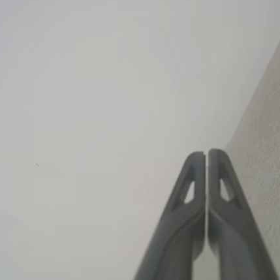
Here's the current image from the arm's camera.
Give the depth of the spot at pixel <275, 227> relative to the camera. Measure in mm.
262
The spot at pixel <184, 3>: how much farther than the spot at pixel <271, 119>? Measure in mm.
158
Pick the nearer of the spot at pixel <254, 135> and the spot at pixel <173, 19>.
spot at pixel <254, 135>
Quick one: depth of the spot at pixel <164, 1>? Measure in mm.
471
Any idea how far the spot at pixel <184, 3> is from the spot at pixel <254, 135>? Measure in mm.
248
How far from the spot at pixel <271, 119> is the spot at pixel <275, 227>? Measure in mm.
110
